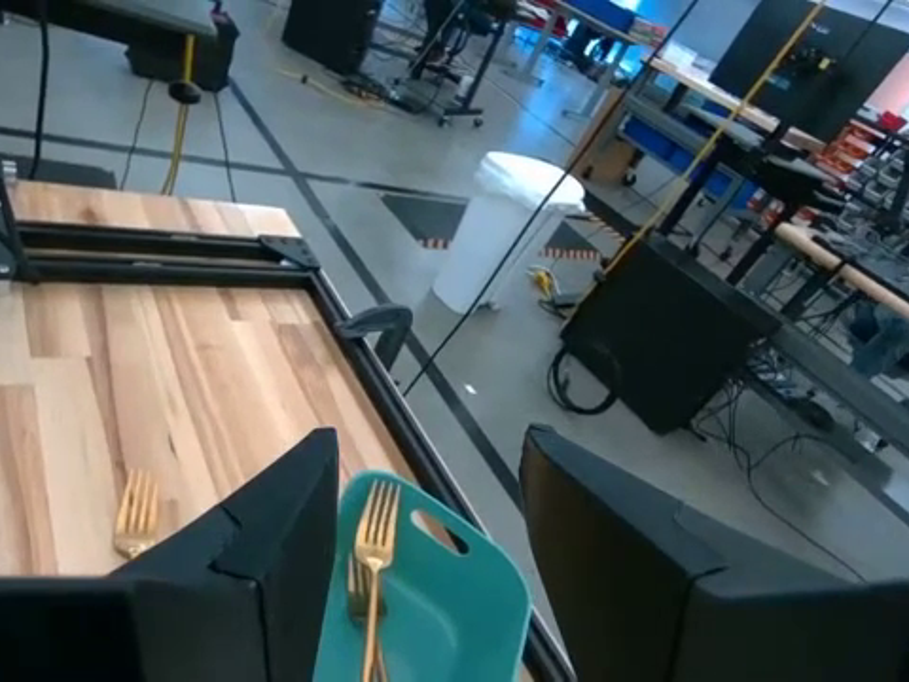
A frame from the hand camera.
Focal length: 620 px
> how far left or right do the fingers have to go to be in line with the fork located at (368, 552)
[centimetres] Roughly is fine. Write numbers in words.
Left two centimetres.
> What is the depth gap between the gripper fingertips and the fork located at (368, 552), along the approach direction only in centimetres? Roughly is fine. Write numbers in words.
Twenty-four centimetres.
> image from the wrist: is it up or down to get on the fork located at (368, 552)
Down.
